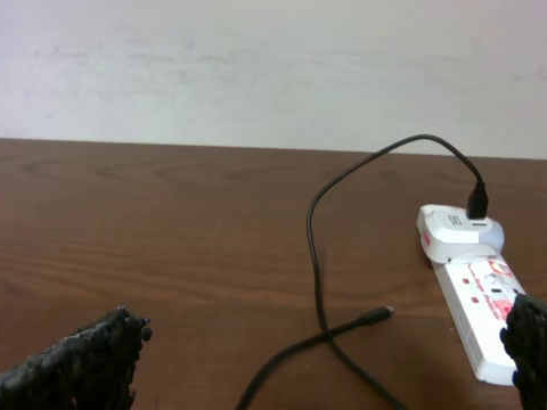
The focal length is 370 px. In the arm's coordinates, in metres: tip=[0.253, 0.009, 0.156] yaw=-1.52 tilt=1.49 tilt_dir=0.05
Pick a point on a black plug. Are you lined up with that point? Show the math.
Black plug: at (478, 203)
Going straight down, the gripper lands: below the image
Error right in the image ≈ 0.153 m
Error up in the image ≈ 0.229 m
Image right, in the arm's axes = (cos(yaw), sin(yaw)) = (cos(-1.52), sin(-1.52)) = (0.051, -0.999)
Image up, in the arm's axes = (-sin(yaw), cos(yaw)) = (0.999, 0.051)
Move = error right · image right + error up · image up = 0.153 · (0.051, -0.999) + 0.229 · (0.999, 0.051) = (0.237, -0.141) m
New position = tip + move = (0.253, 0.009) + (0.237, -0.141) = (0.490, -0.132) m
Distance to move = √(0.237² + (-0.141)²) = 0.276 m
Lined up (within 0.02 m)? 0.276 ≥ 0.02, so no
